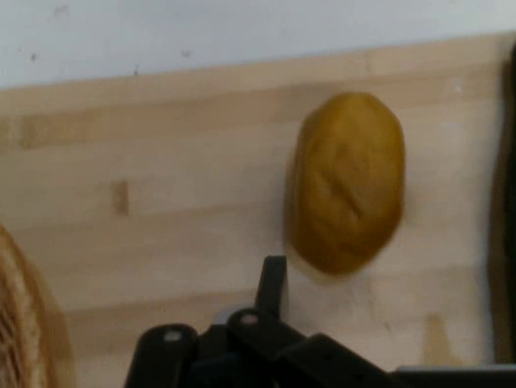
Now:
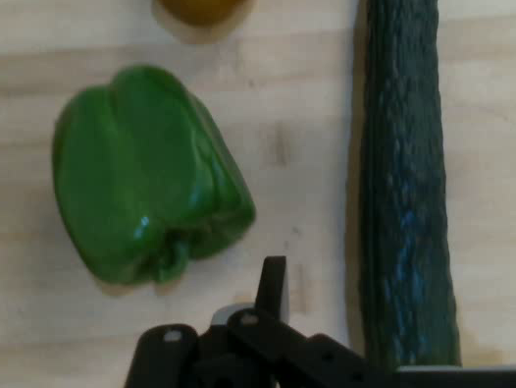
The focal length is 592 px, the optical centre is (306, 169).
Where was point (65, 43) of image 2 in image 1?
[202, 288]
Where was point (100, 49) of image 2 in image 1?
[236, 293]
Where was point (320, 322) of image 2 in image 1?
out of view
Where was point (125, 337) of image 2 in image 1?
out of view
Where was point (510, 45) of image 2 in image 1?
out of view
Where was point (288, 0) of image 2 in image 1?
[416, 232]
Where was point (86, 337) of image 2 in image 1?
out of view
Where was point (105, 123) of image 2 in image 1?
out of view
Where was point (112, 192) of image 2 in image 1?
out of view
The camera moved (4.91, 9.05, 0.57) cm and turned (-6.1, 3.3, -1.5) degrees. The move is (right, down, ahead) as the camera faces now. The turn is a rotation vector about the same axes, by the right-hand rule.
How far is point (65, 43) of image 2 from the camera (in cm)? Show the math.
In image 1: (202, 288)
Lens distortion: small
With the camera's turn undone = (202, 288) rotated by (6.1, -3.3, 1.5) degrees = (166, 221)
Parallax in y = 221 − 43 = 178 px
Pixels from centre = 221 − 169 = 52 px
Depth = (focal length × move down − pixels from centre × move ahead) ÷ parallax = (592 × 9.05 − 52 × 0.57) ÷ 178 = (5357.6 − 29.64) ÷ 178 = 5327.96 ÷ 178 = 29.9 cm
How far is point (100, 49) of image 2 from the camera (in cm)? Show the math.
In image 1: (236, 293)
Lens distortion: small
With the camera's turn undone = (236, 293) rotated by (6.1, -3.3, 1.5) degrees = (200, 227)
Parallax in y = 227 − 49 = 178 px
Pixels from centre = 227 − 169 = 58 px
Depth = (focal length × move down − pixels from centre × move ahead) ÷ parallax = (592 × 9.05 − 58 × 0.57) ÷ 178 = (5357.6 − 33.06) ÷ 178 = 5324.54 ÷ 178 = 29.9 cm
